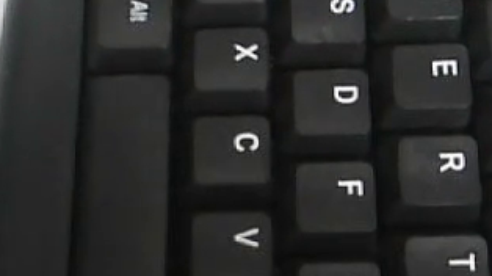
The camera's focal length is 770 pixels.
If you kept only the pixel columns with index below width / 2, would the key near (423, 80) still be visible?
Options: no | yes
no
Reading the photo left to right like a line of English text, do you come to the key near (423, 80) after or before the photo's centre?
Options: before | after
after
